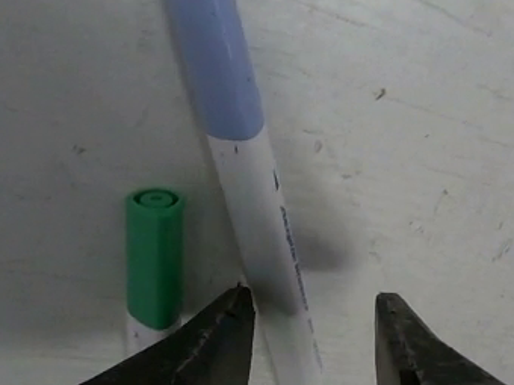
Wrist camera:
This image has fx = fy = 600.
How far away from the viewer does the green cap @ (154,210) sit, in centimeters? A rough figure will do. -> Approximately 12 cm.
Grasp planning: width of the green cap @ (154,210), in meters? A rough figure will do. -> Approximately 0.01 m.
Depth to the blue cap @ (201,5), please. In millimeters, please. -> Approximately 108 mm.
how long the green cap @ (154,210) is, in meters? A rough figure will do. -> Approximately 0.03 m.
